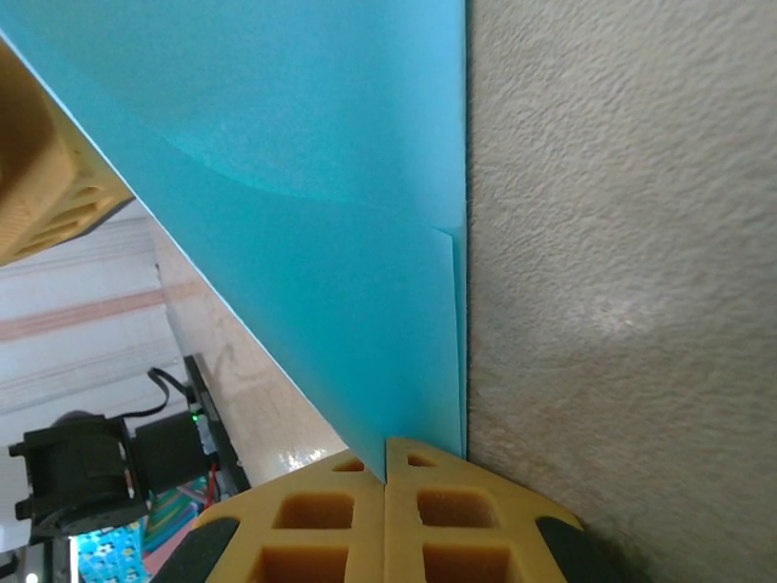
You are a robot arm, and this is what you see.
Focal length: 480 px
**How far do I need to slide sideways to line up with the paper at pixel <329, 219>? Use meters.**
0.01m to the left

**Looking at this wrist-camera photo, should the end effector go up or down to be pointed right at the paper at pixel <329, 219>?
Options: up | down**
up

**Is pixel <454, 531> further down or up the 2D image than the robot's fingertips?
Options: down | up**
down

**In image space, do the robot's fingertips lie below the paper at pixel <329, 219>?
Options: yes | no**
yes

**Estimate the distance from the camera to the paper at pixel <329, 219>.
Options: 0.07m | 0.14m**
0.07m

